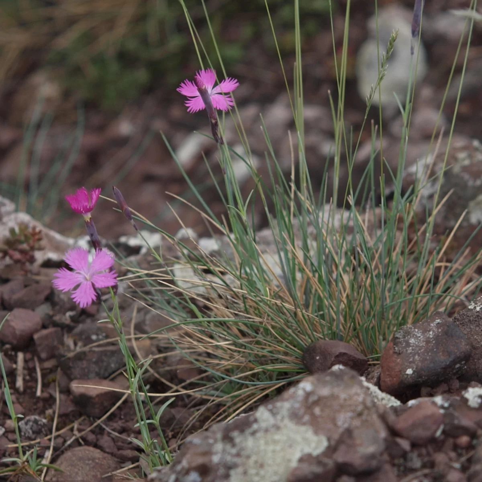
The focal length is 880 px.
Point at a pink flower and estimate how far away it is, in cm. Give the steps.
Location: (85, 274)
Endpoints: (58, 289), (113, 259)
Size in pixels = √((113 - 58)² + (289 - 259)²) = 63 px
Physical size ≈ 2.7 cm
Depth = focal length · physical size / size in pixels = 880 · 2.7 / 63 = 37.7 cm
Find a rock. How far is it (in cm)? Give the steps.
Location: (424, 354)
Endpoints: (380, 378), (463, 334)
Size in pixels = √((463 - 380)² + (378 - 334)²) = 94 px
Physical size ≈ 4.3 cm
Depth = focal length · physical size / size in pixels = 880 · 4.3 / 94 = 40.3 cm
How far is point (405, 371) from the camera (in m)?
0.398
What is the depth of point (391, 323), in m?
0.462
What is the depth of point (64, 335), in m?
0.528
